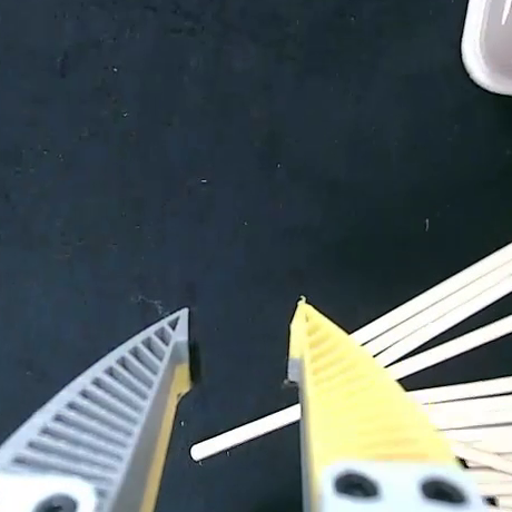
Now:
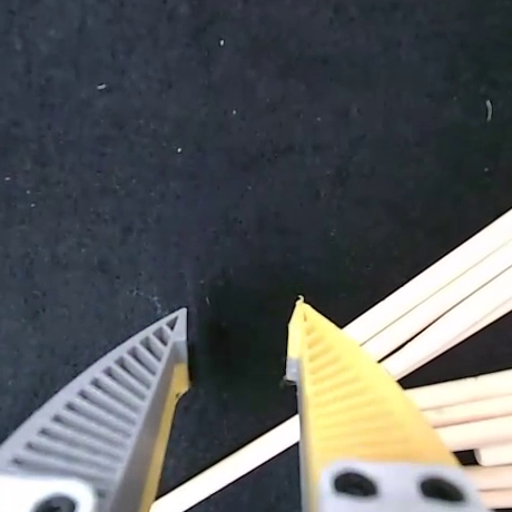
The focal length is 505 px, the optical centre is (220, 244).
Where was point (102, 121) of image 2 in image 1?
[200, 202]
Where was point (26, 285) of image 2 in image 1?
[140, 293]
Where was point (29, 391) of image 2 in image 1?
hidden
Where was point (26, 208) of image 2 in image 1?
[147, 247]
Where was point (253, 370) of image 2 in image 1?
[272, 360]
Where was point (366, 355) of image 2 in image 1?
on the gripper
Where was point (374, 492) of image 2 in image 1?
on the gripper
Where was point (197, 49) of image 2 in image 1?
[262, 167]
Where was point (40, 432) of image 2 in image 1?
on the gripper
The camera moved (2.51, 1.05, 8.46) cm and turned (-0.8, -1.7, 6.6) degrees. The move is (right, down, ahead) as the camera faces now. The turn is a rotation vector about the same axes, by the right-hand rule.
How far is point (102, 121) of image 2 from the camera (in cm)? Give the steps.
Same point in image 1: (200, 202)
Lens distortion: small
Without the rotation = (200, 202) rotated by (0.8, 1.7, -6.6) degrees = (210, 197)
Parallax in x = 210 − 102 = 108 px
Pixels from centre = 210 − 220 = -10 px
Depth = (focal length × move right − pixels from centre × move ahead) / parallax = (505 × 2.51 − (-10) × 8.46) / 108 = (1267.55 − (-84.6)) / 108 = 1352.15 / 108 = 12.5 cm
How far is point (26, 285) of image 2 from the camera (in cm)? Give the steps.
Same point in image 1: (140, 293)
Lens distortion: small
Without the rotation = (140, 293) rotated by (0.8, 1.7, -6.6) degrees = (161, 294)
Parallax in x = 161 − 26 = 135 px
Pixels from centre = 161 − 220 = -59 px
Depth = (focal length × move right − pixels from centre × move ahead) / parallax = (505 × 2.51 − (-59) × 8.46) / 135 = (1267.55 − (-499.14)) / 135 = 1766.69 / 135 = 13.1 cm
